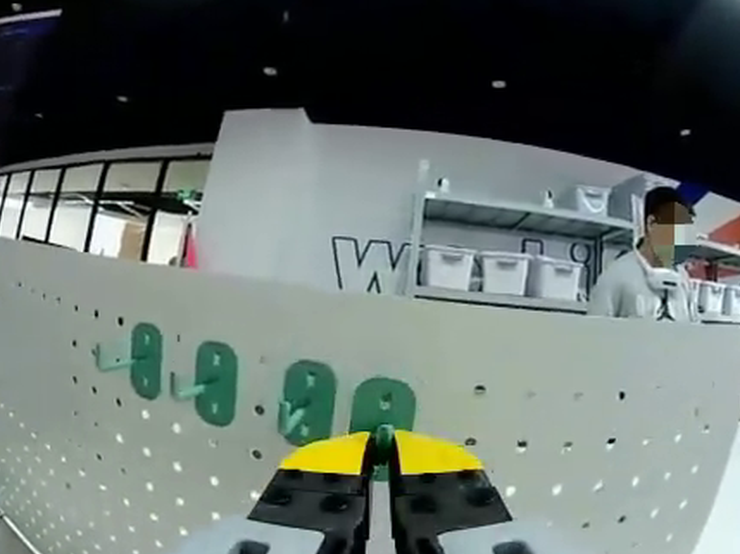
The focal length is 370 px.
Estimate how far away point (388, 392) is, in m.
0.157
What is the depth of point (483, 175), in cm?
271.1
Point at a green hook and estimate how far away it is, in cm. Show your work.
Position in the image: (383, 408)
Endpoints: (352, 403), (416, 403)
Apparent span = 416 - 352 = 64 px
True span ≈ 2.9 cm
Distance from the camera = focal length · true span / apparent span = 370 · 2.9 / 64 = 16.8 cm
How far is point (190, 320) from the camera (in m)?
0.174
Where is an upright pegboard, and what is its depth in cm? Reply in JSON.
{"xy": [526, 408], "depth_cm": 15.0}
